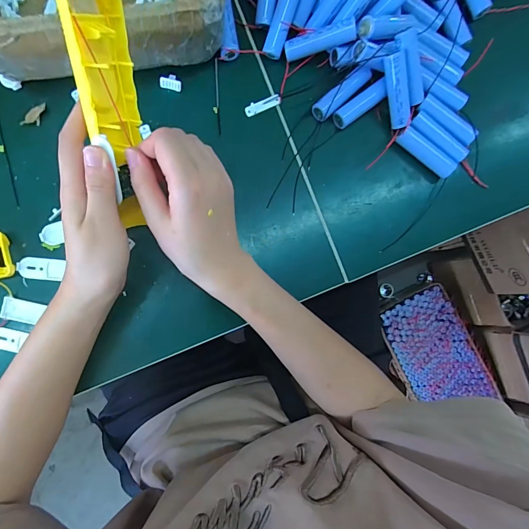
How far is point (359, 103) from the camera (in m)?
0.332
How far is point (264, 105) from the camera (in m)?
0.337
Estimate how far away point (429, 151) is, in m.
0.338
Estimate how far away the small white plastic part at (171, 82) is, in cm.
33.0
